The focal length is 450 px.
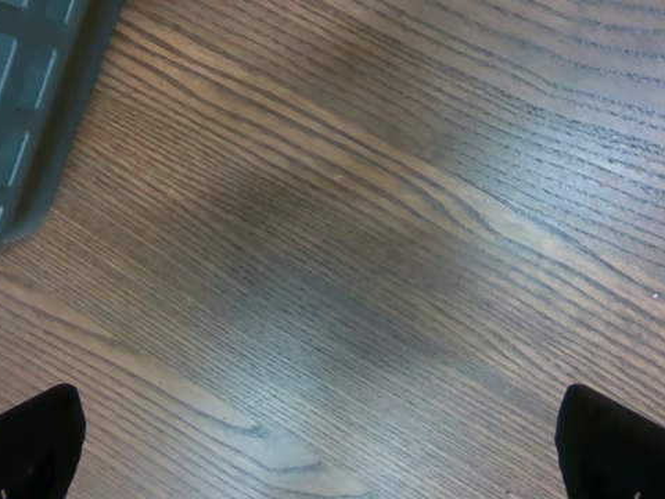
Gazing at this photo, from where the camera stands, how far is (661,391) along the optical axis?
0.667ft

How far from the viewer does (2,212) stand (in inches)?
7.57

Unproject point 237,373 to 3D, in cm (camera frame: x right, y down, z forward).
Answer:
(-5.1, 6.6, 23.8)

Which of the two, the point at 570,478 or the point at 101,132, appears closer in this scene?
the point at 570,478

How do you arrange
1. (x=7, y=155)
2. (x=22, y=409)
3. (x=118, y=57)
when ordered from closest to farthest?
(x=22, y=409) < (x=7, y=155) < (x=118, y=57)

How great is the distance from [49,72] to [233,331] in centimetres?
14.3

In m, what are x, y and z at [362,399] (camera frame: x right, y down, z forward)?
(0.015, 0.076, 0.228)

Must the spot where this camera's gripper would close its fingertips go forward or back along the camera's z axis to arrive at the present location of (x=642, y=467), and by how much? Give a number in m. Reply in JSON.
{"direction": "back", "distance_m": 0.027}

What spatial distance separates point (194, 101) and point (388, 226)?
11.1cm

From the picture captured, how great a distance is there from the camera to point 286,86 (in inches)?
8.12

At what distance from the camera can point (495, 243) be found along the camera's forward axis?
204 mm

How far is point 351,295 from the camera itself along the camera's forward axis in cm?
21.9

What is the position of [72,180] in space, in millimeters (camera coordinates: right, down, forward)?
(-139, -37, 234)

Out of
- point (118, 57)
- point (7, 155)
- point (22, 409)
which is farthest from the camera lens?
point (118, 57)

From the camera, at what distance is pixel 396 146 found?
0.203m

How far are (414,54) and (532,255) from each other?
4.01 inches

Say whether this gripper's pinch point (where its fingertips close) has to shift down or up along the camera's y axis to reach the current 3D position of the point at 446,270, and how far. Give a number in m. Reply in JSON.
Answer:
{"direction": "up", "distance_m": 0.024}

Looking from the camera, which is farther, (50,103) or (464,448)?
(464,448)

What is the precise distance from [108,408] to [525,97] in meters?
0.273

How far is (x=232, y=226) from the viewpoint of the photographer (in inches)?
8.79

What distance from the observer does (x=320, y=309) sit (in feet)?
0.732

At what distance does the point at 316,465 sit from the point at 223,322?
9.2 cm

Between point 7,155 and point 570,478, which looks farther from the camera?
point 7,155

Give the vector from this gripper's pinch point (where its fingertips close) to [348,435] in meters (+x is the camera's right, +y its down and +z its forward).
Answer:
(0.013, 0.063, 0.139)

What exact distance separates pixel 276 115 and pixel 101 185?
102 mm

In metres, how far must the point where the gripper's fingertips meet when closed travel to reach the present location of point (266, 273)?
0.134

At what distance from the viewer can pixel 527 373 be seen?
21.2 cm
